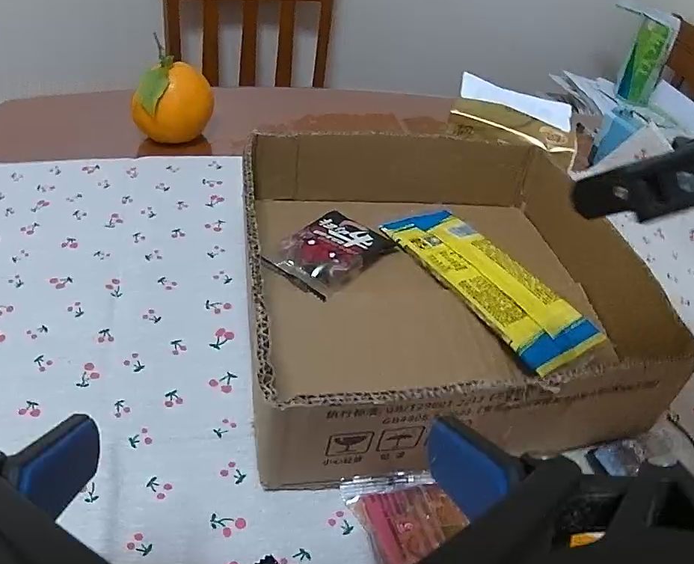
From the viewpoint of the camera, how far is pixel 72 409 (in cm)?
27.9

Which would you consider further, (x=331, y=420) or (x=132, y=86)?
(x=132, y=86)

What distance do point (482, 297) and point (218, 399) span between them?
180 mm

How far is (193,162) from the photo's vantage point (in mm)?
489

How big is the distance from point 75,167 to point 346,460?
0.374 m

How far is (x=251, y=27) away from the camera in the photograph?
3.731 ft

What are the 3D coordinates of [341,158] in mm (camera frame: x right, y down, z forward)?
(-3, -97, 431)

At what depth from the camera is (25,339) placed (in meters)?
0.309

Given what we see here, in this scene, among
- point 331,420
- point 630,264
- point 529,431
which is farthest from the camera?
point 630,264

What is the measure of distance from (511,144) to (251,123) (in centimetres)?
27.4

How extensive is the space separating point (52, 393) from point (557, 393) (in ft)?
0.896

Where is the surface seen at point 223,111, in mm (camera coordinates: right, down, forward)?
(-133, -190, 588)

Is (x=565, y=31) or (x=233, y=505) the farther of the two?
(x=565, y=31)

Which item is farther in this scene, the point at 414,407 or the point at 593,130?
the point at 593,130

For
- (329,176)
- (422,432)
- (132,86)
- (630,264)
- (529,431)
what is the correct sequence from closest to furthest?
(422,432) → (529,431) → (630,264) → (329,176) → (132,86)

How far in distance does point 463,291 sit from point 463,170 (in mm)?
141

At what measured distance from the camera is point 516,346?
1.079 feet

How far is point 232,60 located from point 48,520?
49.71 inches

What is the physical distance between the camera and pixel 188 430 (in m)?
0.286

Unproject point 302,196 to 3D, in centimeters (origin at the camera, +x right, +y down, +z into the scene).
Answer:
(-3.5, -6.9, 44.6)

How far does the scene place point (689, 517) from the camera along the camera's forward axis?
3.00 inches

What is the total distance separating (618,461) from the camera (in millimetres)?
294

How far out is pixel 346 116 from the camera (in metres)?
0.618
